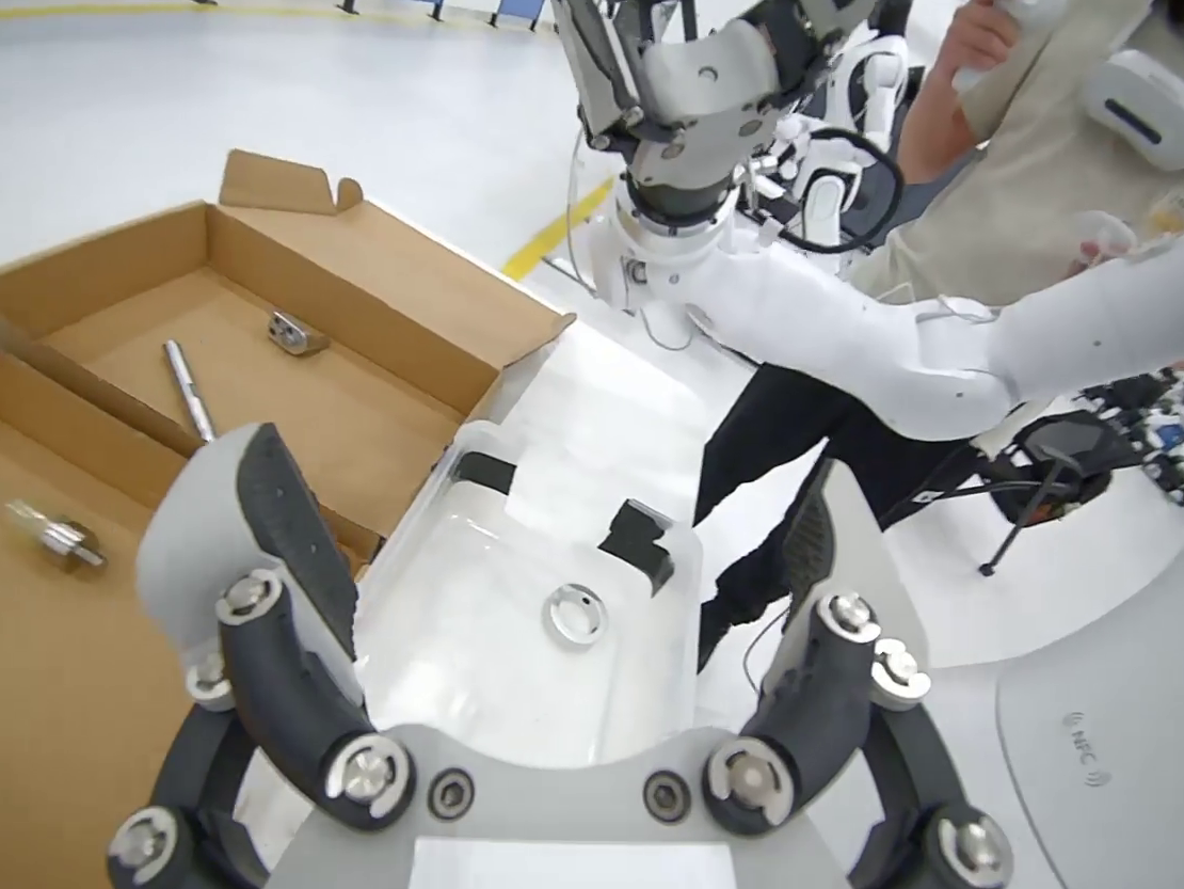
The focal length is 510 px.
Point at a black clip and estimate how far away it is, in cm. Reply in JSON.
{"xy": [640, 542], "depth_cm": 39.1}
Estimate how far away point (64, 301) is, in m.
0.36
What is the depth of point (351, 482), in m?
0.40
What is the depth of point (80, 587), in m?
0.27
